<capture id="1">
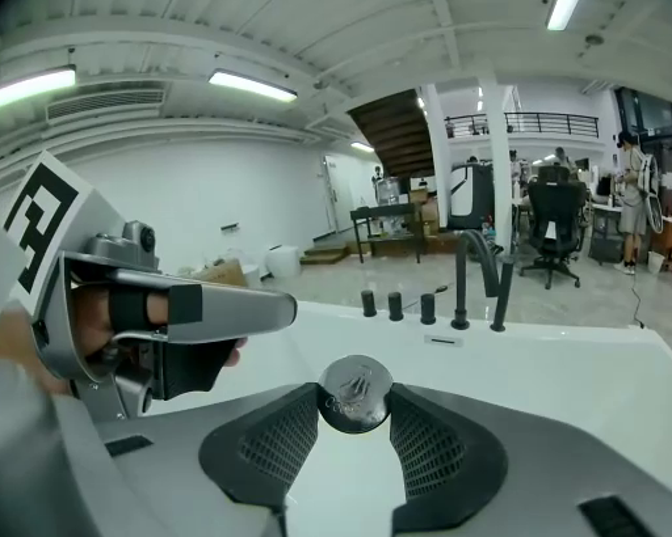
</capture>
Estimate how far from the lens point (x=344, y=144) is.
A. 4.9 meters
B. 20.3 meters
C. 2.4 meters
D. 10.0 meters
A
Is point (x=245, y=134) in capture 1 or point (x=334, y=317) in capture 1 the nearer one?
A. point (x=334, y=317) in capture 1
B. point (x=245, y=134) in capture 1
A
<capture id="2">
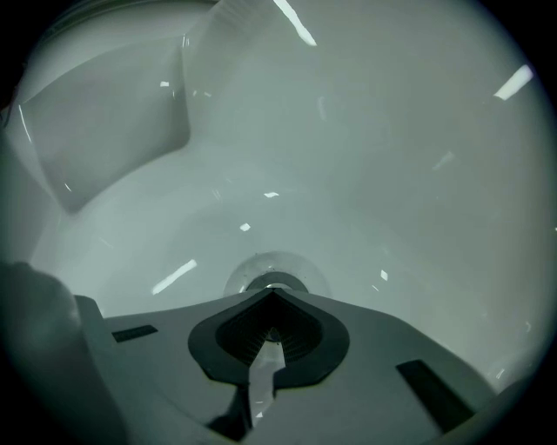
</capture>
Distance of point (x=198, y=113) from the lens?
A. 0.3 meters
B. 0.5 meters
A
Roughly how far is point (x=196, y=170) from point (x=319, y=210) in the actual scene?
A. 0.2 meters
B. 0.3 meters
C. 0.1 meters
B
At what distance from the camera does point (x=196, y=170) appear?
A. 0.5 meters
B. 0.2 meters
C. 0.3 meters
C
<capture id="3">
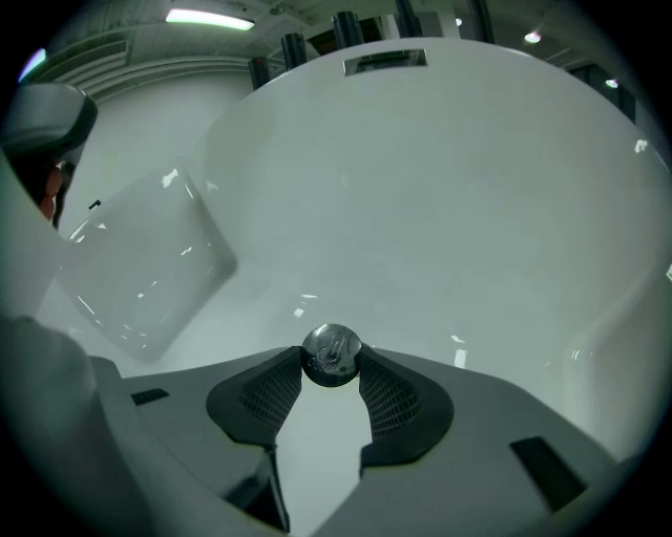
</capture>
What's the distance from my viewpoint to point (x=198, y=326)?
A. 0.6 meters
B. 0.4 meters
B
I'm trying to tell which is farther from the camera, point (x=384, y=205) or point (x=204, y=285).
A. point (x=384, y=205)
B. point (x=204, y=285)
B
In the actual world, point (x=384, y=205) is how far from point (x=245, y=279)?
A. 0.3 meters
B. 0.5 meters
B
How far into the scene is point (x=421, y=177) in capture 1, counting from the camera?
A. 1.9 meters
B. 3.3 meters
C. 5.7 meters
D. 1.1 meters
B
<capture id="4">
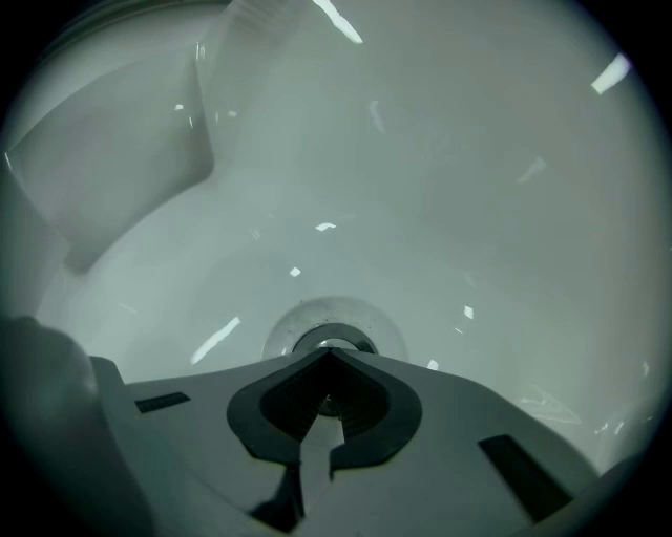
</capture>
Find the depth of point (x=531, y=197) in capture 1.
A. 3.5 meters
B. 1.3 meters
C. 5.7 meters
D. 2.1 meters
B
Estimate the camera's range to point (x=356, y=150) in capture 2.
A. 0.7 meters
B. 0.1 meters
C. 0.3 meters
C
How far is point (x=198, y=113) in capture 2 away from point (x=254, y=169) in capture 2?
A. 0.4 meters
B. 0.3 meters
B
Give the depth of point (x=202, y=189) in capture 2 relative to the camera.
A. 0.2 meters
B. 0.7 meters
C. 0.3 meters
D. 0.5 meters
C
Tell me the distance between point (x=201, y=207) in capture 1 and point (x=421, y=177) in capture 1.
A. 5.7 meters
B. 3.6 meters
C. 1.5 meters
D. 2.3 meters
B
